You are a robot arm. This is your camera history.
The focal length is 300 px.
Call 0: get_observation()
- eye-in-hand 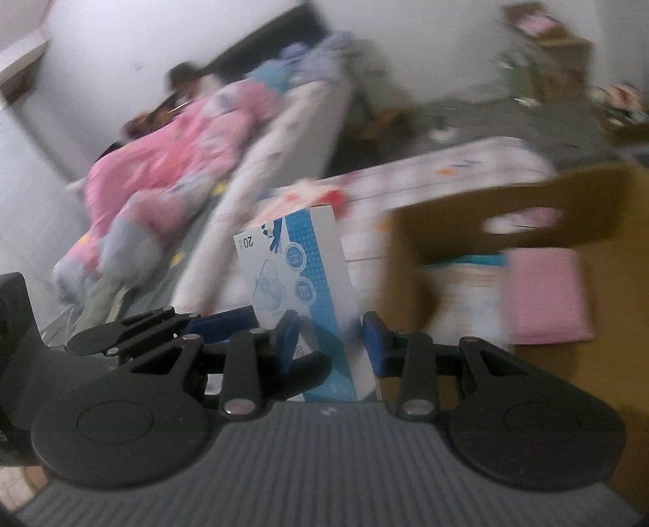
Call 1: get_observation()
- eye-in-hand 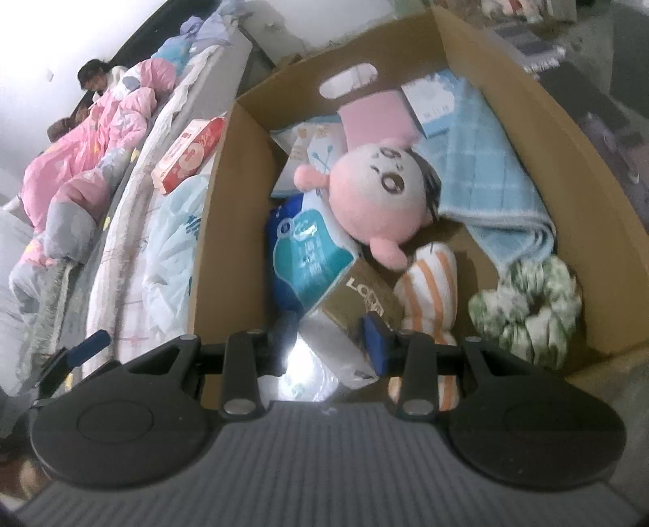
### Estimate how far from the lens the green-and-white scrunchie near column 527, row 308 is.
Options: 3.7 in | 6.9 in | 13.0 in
6.9 in

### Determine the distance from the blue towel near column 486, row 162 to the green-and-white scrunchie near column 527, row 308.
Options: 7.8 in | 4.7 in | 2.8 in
4.7 in

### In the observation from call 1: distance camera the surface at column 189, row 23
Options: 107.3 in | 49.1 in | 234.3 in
49.1 in

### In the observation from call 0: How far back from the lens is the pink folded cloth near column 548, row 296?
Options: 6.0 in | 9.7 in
9.7 in

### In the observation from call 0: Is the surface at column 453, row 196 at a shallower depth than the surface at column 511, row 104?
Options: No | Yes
Yes

